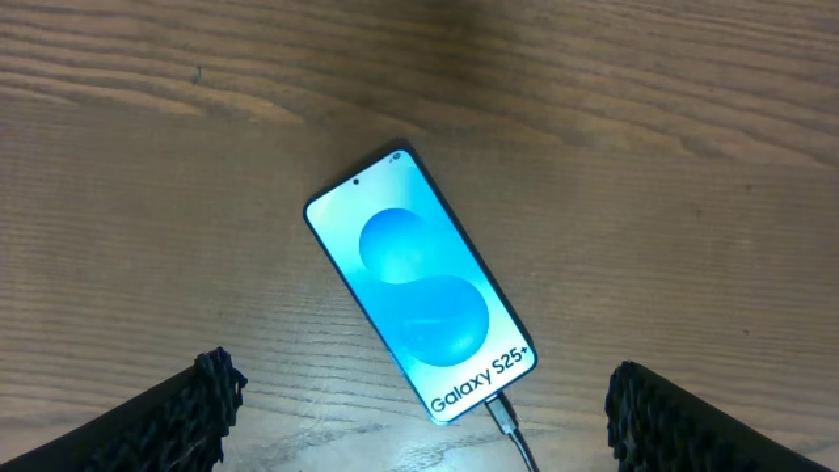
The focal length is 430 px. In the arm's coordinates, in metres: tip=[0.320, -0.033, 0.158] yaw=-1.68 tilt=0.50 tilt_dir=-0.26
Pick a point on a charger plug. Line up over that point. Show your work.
Charger plug: at (502, 418)
Where the gripper would land: (399, 304)
Gap right in the picture: about 0.063 m
Gap up in the picture: about -0.071 m
Picture right, in the arm's axes = (cos(yaw), sin(yaw)) = (cos(-1.68), sin(-1.68)) = (-0.109, -0.994)
Picture up, in the arm's axes = (-sin(yaw), cos(yaw)) = (0.994, -0.109)
Move = gap right * picture right + gap up * picture up = 0.063 * (-0.109, -0.994) + (-0.071) * (0.994, -0.109) = (-0.077, -0.055) m
Target = tip + move = (0.320, -0.033) + (-0.077, -0.055) = (0.243, -0.088) m
Length of the move = sqrt((-0.077)^2 + (-0.055)^2) = 0.095 m
Lined up before moving (within 0.02 m)? 0.095 >= 0.02, so no
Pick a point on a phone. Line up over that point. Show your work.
Phone: at (420, 300)
Where the gripper would land: (399, 304)
Gap right in the picture: about 0.012 m
Gap up in the picture: about 0.002 m
Picture right, in the arm's axes = (cos(yaw), sin(yaw)) = (cos(-1.68), sin(-1.68)) = (-0.109, -0.994)
Picture up, in the arm's axes = (-sin(yaw), cos(yaw)) = (0.994, -0.109)
Move = gap right * picture right + gap up * picture up = 0.012 * (-0.109, -0.994) + 0.002 * (0.994, -0.109) = (0.001, -0.012) m
Target = tip + move = (0.320, -0.033) + (0.001, -0.012) = (0.321, -0.045) m
Length of the move = sqrt(0.001^2 + (-0.012)^2) = 0.012 m
Lined up before moving (within 0.02 m)? 0.012 < 0.02, so yes
